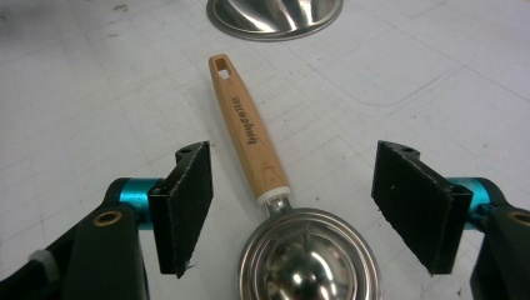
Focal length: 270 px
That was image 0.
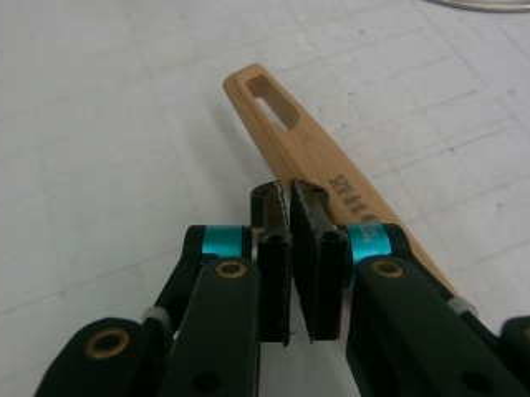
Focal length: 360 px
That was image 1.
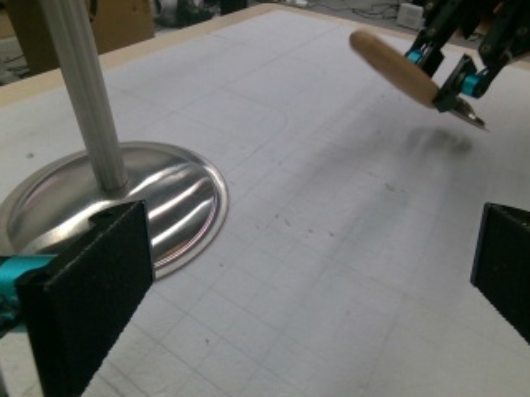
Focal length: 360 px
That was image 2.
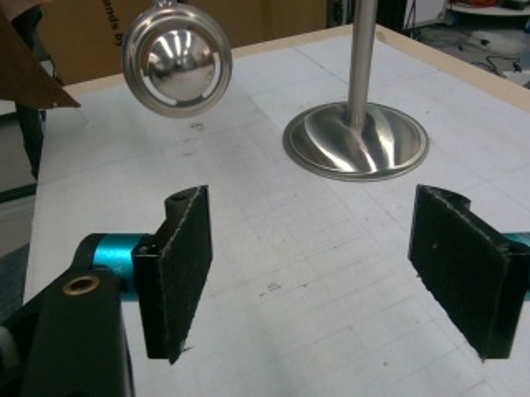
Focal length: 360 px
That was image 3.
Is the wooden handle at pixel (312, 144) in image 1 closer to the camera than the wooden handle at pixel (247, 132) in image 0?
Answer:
yep
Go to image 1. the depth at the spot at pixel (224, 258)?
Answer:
0.068m
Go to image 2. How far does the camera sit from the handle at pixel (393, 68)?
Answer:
0.243m
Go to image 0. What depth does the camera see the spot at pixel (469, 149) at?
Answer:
0.178m
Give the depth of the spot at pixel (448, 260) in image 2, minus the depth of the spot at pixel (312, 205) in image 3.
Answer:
-0.074m
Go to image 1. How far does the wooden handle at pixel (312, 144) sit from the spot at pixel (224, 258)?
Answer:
0.042m
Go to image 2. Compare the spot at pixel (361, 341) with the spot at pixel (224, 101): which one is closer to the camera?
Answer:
the spot at pixel (361, 341)
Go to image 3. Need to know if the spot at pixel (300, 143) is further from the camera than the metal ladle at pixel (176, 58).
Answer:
yep
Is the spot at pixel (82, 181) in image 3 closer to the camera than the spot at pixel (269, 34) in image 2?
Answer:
yep
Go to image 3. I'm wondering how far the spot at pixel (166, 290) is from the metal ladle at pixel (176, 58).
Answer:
0.196m
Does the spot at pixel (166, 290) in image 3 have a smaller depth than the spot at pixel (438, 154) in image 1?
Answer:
yep
